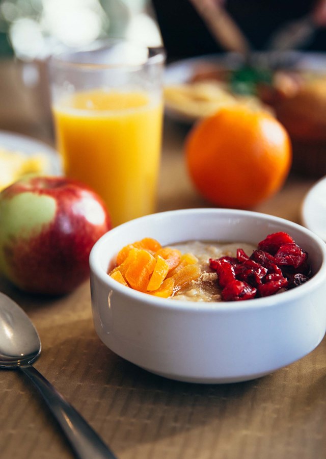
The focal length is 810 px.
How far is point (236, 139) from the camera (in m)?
0.595
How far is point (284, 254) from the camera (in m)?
0.421
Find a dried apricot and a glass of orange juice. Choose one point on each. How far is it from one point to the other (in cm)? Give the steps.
Dried apricot: pixel (139, 269), depth ≈ 41.4 cm
Glass of orange juice: pixel (111, 123), depth ≈ 58.1 cm
Difference in the image plane ≈ 9.9 cm
Depth difference = 58.1 − 41.4 = 16.7 cm
Total distance = √(difference in the image plane² + depth difference²) = √(9.9² + 16.7²) = 19.4 cm
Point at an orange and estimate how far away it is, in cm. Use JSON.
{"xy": [238, 156], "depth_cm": 59.6}
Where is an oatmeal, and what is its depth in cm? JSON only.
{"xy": [212, 268], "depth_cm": 42.9}
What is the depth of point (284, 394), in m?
0.403
